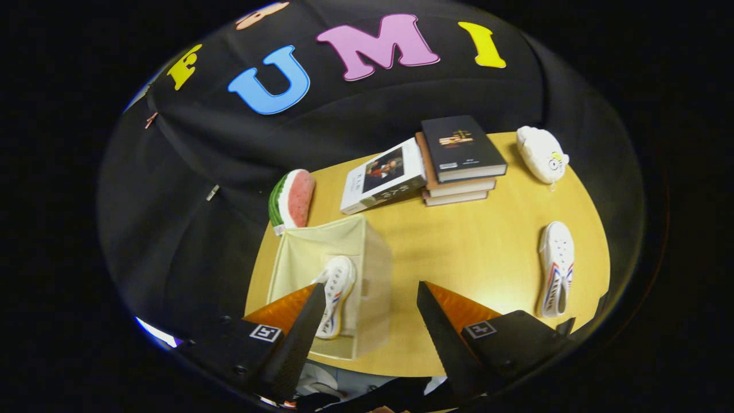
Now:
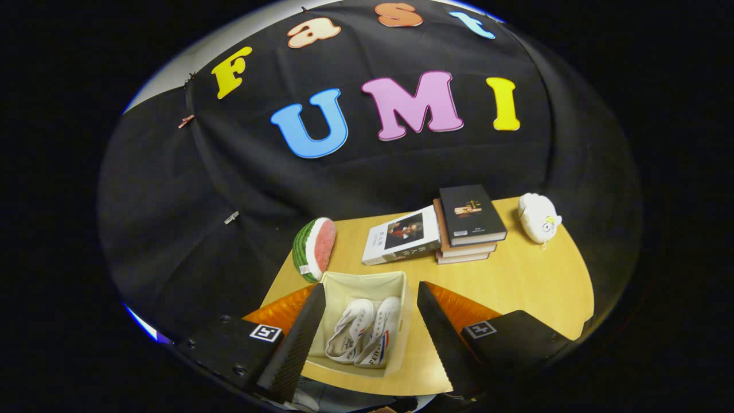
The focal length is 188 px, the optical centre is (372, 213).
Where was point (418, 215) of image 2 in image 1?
[398, 150]
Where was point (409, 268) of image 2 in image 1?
[394, 213]
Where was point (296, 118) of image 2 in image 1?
[252, 80]
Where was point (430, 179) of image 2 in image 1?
[411, 116]
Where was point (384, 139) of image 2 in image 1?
[350, 80]
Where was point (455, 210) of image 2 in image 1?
[440, 140]
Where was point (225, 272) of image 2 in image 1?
[218, 250]
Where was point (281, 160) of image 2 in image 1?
[246, 123]
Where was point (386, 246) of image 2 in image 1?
[364, 190]
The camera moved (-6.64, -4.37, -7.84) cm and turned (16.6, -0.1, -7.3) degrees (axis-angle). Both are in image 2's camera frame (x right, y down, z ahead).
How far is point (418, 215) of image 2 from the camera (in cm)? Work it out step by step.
Same point in image 1: (398, 150)
Lens distortion: too large to triangulate
Estimated depth ≈ 63.4 cm
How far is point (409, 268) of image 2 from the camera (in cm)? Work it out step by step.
Same point in image 1: (394, 213)
Lens distortion: too large to triangulate
Estimated depth ≈ 58.0 cm
